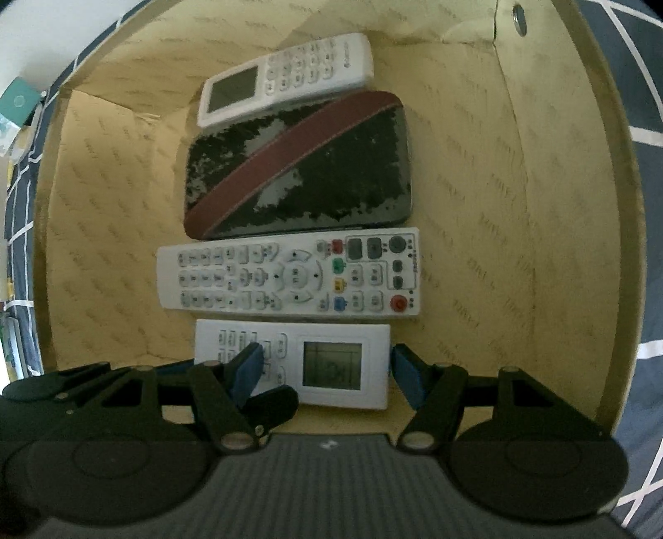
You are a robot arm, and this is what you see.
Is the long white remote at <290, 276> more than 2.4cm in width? yes
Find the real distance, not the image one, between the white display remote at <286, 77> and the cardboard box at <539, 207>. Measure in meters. 0.171
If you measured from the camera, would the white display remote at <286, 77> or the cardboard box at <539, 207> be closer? cardboard box
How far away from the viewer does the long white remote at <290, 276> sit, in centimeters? 16.5
